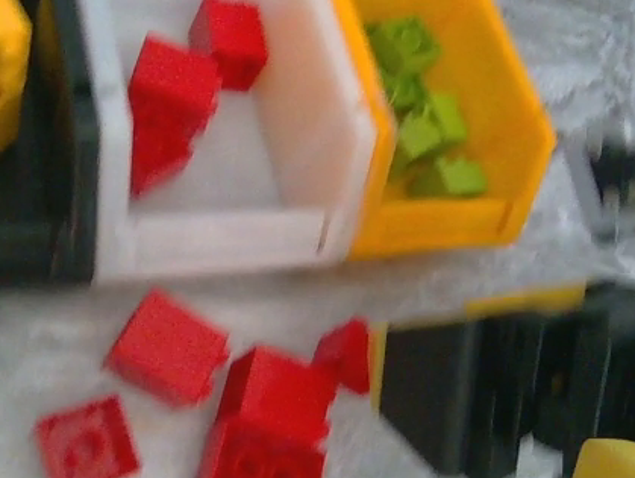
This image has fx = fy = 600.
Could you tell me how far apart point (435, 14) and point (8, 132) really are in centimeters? 26.9
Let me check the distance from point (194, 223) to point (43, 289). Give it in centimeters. 7.3
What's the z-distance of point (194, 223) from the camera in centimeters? 24.4
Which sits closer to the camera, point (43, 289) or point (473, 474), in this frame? point (473, 474)
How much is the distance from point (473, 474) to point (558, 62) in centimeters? 42.2
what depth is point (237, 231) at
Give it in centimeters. 25.5
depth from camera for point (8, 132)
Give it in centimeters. 24.9
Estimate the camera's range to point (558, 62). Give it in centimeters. 52.3
